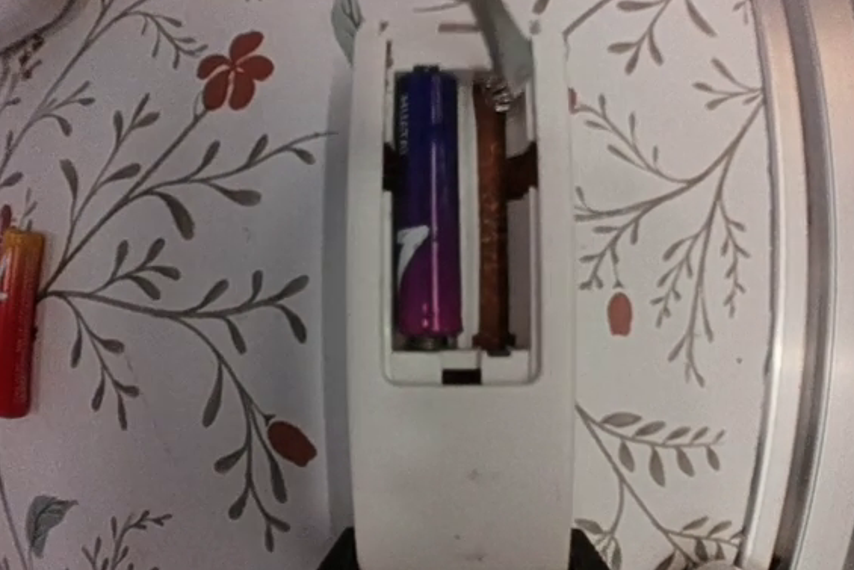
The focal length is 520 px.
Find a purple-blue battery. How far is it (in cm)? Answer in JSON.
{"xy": [427, 115], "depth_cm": 7.7}
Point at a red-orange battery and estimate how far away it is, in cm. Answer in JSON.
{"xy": [20, 263], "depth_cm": 8.5}
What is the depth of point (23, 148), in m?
0.09
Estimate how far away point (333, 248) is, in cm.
9.6
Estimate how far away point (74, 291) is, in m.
0.09
